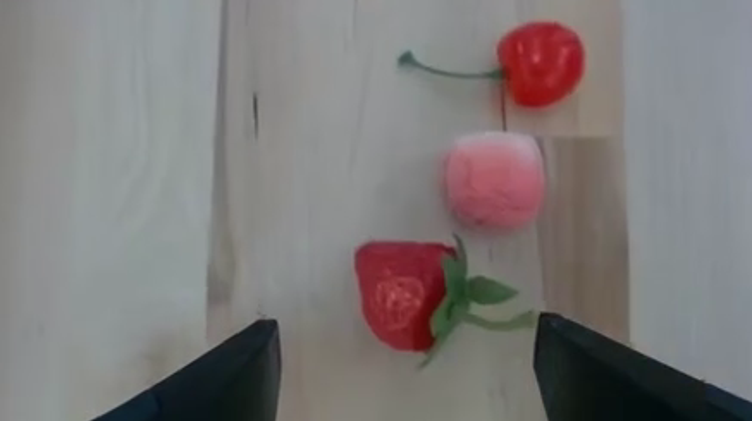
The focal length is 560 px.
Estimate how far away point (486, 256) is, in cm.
17.4
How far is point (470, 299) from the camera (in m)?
0.155
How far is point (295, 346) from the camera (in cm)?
17.2
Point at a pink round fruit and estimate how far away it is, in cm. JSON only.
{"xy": [494, 181], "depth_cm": 15.3}
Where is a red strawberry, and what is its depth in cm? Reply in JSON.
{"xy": [403, 294], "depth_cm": 14.5}
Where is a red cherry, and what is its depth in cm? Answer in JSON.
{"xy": [541, 64], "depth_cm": 16.1}
